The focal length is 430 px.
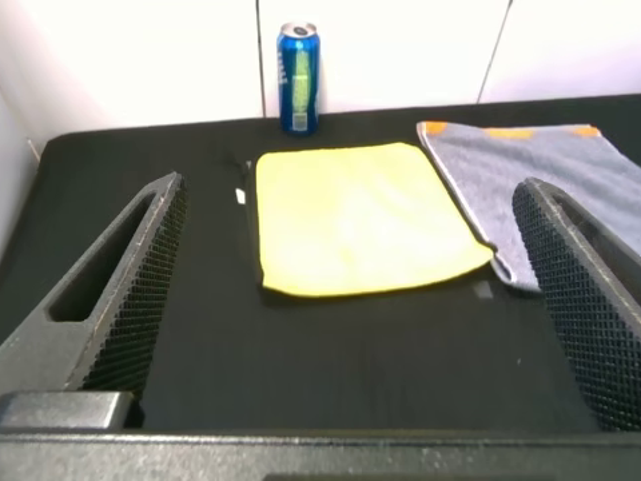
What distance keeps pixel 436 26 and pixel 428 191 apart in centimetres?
27.2

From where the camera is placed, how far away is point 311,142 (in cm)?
73.5

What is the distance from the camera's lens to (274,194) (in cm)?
64.1

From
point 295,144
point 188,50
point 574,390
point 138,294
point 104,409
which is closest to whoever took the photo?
point 104,409

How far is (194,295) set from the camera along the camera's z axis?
0.52m

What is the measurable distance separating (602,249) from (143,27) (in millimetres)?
686

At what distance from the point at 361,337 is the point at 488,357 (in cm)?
14.0

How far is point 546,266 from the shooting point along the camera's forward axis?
110mm

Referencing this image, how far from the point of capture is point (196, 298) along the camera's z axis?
20.26 inches

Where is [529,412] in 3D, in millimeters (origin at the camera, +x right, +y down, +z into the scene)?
(210, 173, 437)

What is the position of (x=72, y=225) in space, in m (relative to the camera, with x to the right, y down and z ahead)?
(-0.345, -0.021, 0.590)

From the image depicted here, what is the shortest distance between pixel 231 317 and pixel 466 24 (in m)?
0.59

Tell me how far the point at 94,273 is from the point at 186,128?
28.13 inches

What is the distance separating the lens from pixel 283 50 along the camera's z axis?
24.70 inches

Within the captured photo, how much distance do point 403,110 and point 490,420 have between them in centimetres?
54.6

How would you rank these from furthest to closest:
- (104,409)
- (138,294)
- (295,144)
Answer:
(295,144), (138,294), (104,409)

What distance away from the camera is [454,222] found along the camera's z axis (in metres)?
0.62

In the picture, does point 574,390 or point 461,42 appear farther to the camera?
point 461,42

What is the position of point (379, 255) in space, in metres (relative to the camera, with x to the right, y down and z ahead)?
(0.077, 0.020, 0.567)

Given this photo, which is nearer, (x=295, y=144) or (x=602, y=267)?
(x=602, y=267)

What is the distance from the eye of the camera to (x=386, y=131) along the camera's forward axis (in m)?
0.77

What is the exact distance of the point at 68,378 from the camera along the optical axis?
0.222 feet

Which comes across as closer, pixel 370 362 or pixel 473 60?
pixel 370 362
